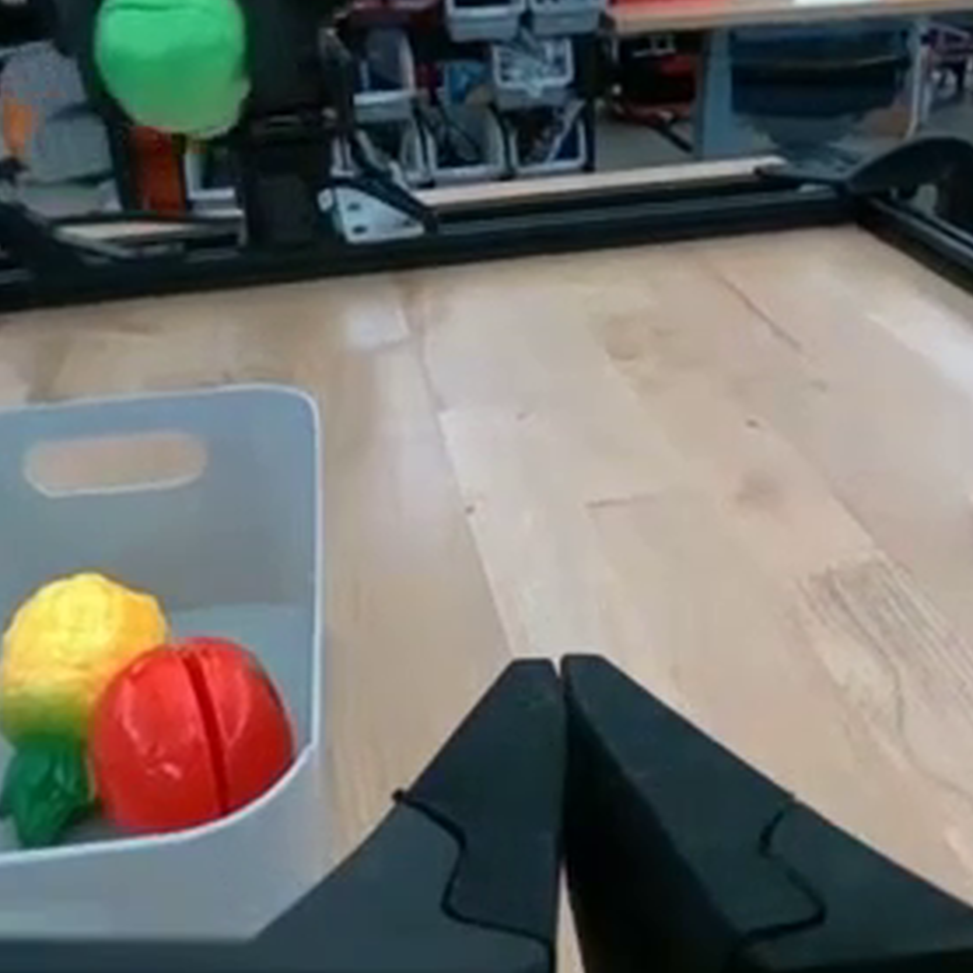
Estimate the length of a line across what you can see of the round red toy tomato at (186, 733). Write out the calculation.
Actual size ≈ 4.8 cm
Opposite edges: (92, 765), (281, 702)
Size in pixels = √((281 − 92)² + (765 − 702)²) = 199 px
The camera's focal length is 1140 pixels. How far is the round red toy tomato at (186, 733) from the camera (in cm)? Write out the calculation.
Depth = focal length × actual size / size in pixels = 1140 × 4.8 / 199 = 27.5 cm
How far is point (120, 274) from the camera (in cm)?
68.8
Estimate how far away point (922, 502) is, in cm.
42.5
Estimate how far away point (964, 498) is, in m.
0.426
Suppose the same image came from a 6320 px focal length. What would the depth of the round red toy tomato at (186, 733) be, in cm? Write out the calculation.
Depth = focal length × actual size / size in pixels = 6320 × 4.8 / 199 = 152.4 cm
